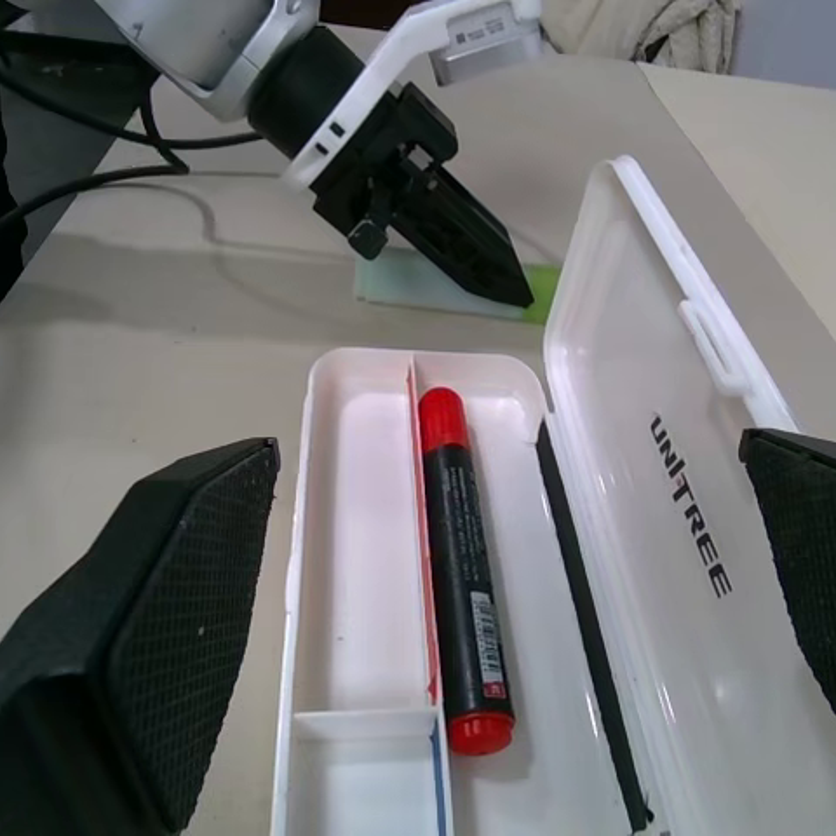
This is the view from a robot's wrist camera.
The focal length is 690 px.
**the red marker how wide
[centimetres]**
approximately 1.6 centimetres

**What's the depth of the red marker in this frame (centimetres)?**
approximately 19.2 centimetres

